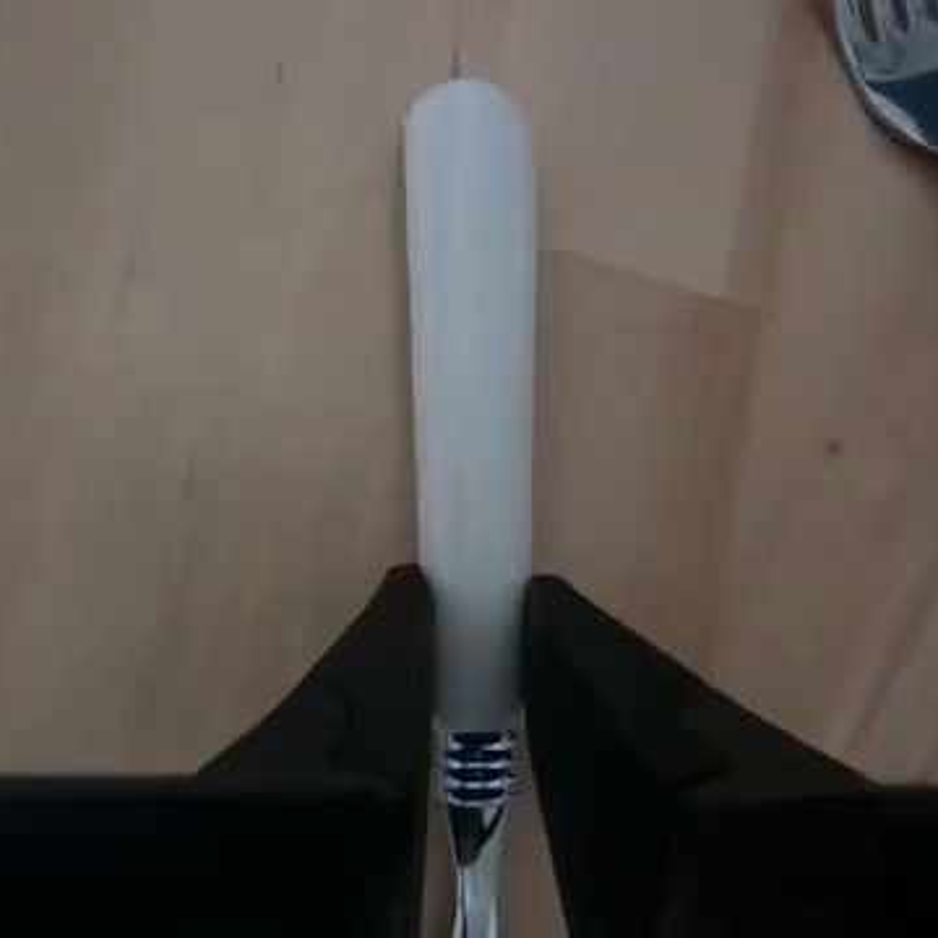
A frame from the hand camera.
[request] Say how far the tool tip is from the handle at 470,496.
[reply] about 1.3 inches
